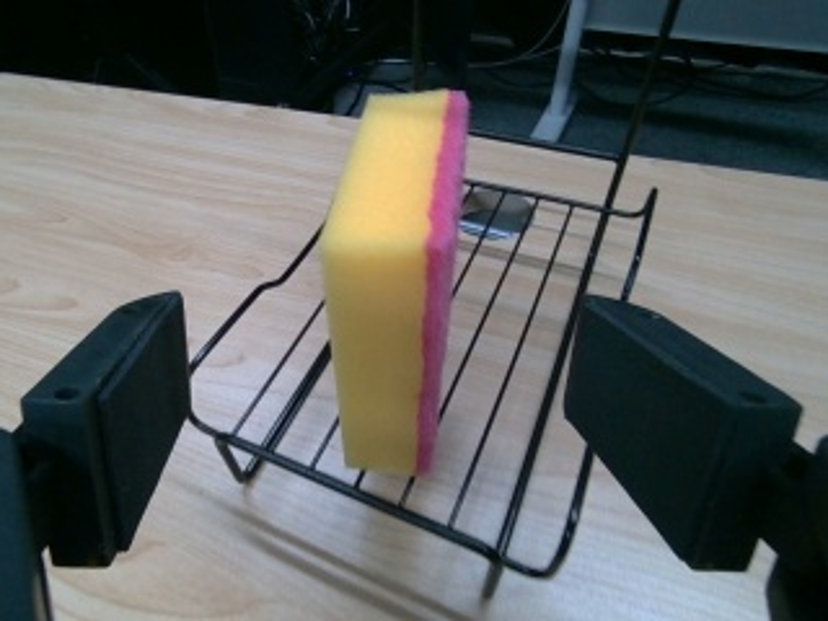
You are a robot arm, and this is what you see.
Report the longest visible dimension of the sponge located at x=389, y=234.
A: 3.4 inches
B: 4.8 inches
C: 2.4 inches
D: 1.7 inches
Answer: B
The sponge located at x=389, y=234 — depth?
A: 4.9 inches
B: 16.7 inches
C: 31.0 inches
D: 9.1 inches
Answer: A
I'm curious how wide the sponge located at x=389, y=234 is.
A: 0.6 inches
B: 2.5 inches
C: 0.3 inches
D: 1.2 inches
Answer: D
